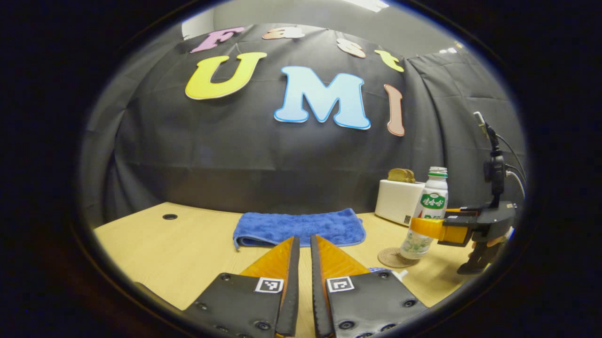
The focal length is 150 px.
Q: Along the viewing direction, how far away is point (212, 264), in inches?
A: 8.3
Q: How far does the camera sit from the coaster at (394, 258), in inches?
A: 9.7
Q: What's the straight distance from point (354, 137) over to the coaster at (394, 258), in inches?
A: 20.5
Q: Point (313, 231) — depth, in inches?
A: 15.8
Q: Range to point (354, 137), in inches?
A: 23.4
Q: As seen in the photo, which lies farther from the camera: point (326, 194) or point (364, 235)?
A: point (326, 194)
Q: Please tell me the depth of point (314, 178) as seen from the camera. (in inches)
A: 23.2
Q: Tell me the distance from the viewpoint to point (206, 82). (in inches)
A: 17.0
